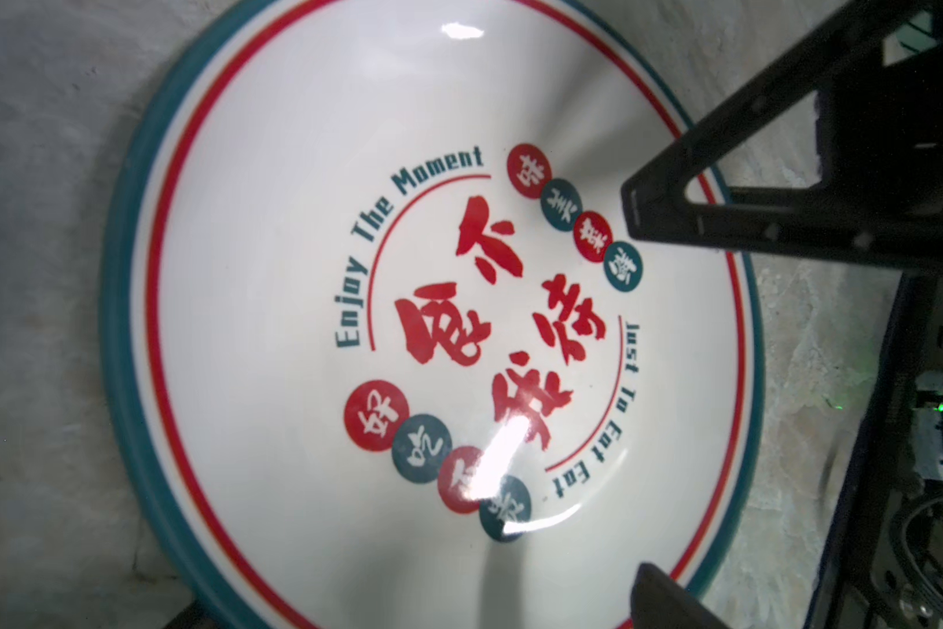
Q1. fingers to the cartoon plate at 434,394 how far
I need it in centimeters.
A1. roughly 4.6 centimeters

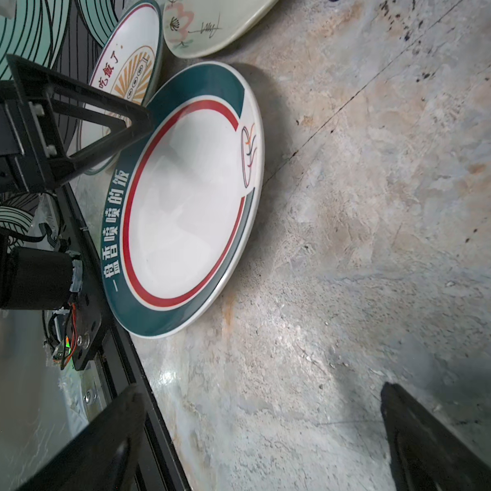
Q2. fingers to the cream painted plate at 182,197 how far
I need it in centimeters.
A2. roughly 17.6 centimeters

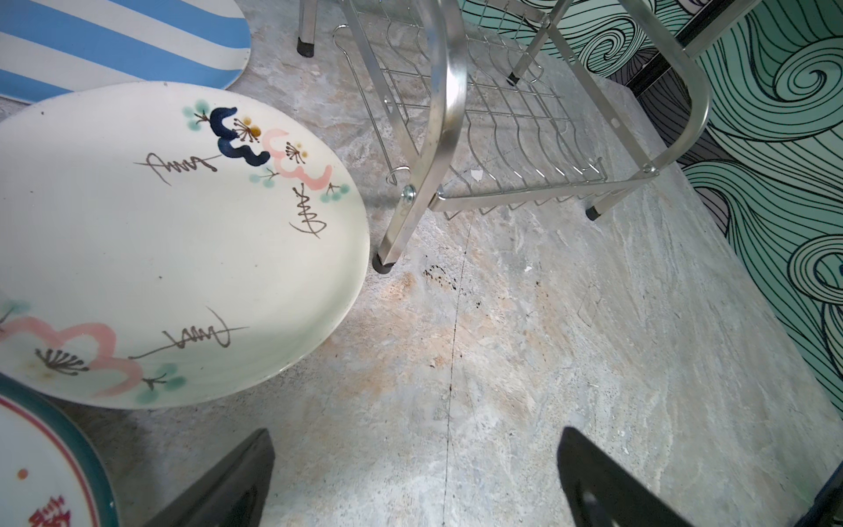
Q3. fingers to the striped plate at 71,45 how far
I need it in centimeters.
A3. roughly 32.1 centimeters

